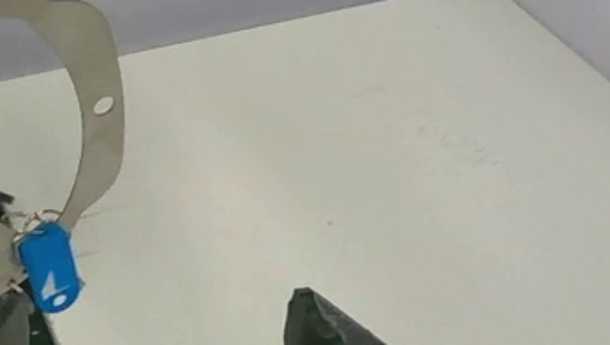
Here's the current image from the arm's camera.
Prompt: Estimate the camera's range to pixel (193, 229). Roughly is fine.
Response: 68 cm

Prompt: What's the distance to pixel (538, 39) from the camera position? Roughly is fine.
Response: 100 cm

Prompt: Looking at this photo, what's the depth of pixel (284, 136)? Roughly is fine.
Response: 79 cm

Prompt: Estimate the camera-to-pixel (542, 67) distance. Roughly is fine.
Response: 96 cm

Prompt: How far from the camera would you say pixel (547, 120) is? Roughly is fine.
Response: 89 cm

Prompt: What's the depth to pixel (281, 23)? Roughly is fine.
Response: 93 cm

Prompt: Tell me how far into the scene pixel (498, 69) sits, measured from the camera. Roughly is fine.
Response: 94 cm

